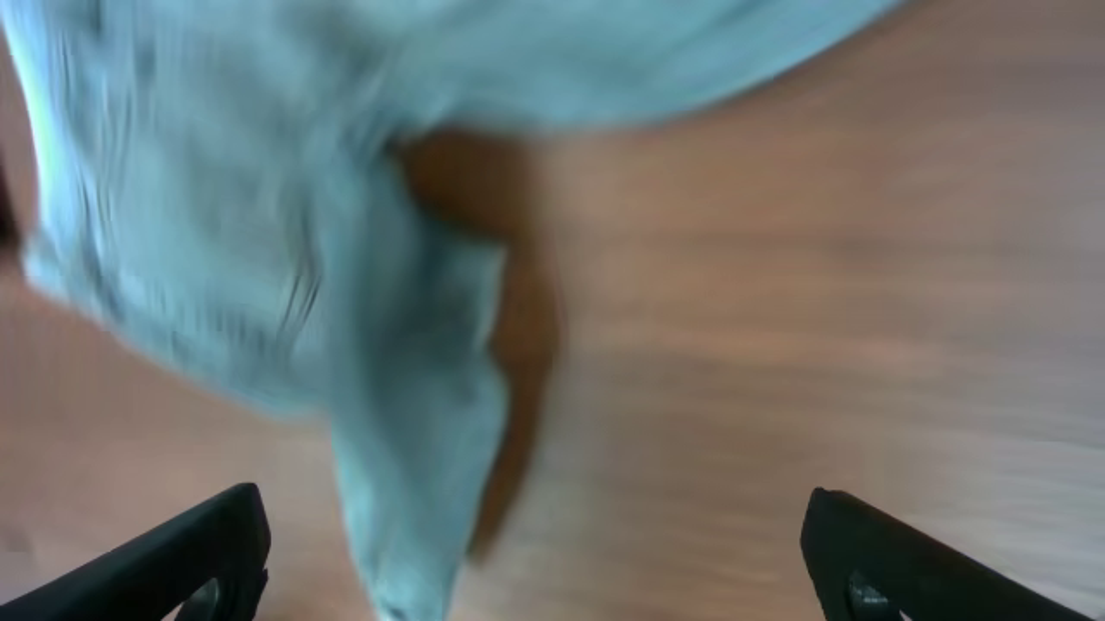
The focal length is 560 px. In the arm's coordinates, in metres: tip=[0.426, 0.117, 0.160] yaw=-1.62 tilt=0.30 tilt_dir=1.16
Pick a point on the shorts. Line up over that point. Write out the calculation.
Shorts: pixel (259, 206)
Spot straight below the gripper: (656, 271)
Offset right in the picture ≈ -0.209 m
Offset up in the picture ≈ 0.020 m
Picture right, in the arm's axes = (cos(yaw), sin(yaw)) = (cos(-1.62), sin(-1.62)) = (-0.049, -0.999)
Picture up, in the arm's axes = (-sin(yaw), cos(yaw)) = (0.999, -0.049)
Move = offset right × picture right + offset up × picture up = -0.209 × (-0.049, -0.999) + 0.020 × (0.999, -0.049) = (0.030, 0.208) m
Target = tip + move = (0.426, 0.117) + (0.030, 0.208) = (0.456, 0.325) m
Length of the move = √(0.030² + 0.208²) = 0.210 m
Lined up already (within 0.02 m)? 0.210 ≥ 0.02, so no
